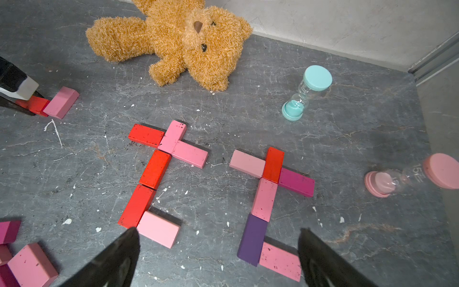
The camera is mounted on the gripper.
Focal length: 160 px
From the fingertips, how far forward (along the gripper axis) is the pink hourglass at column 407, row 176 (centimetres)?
13.3 centimetres
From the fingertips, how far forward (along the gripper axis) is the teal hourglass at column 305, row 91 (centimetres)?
22.2 centimetres
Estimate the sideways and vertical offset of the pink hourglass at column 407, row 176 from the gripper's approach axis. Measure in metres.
0.275 metres right, 0.059 metres down
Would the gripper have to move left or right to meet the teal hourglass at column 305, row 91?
right
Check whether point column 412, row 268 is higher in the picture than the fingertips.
no
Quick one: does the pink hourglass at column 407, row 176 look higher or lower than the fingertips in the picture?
higher
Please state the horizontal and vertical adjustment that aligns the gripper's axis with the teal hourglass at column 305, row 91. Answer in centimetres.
14.2 centimetres right, 4.0 centimetres up
